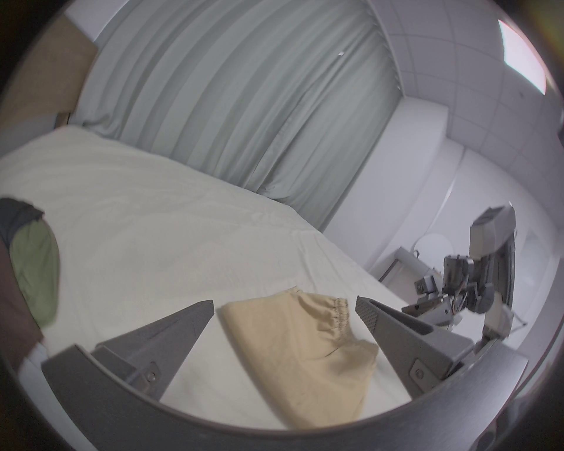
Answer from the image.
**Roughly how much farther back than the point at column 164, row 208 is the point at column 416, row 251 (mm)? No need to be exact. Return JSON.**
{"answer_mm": 1509}

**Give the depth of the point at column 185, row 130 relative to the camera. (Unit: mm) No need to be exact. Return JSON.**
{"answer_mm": 768}

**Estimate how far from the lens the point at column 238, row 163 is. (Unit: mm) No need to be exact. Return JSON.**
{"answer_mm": 1118}

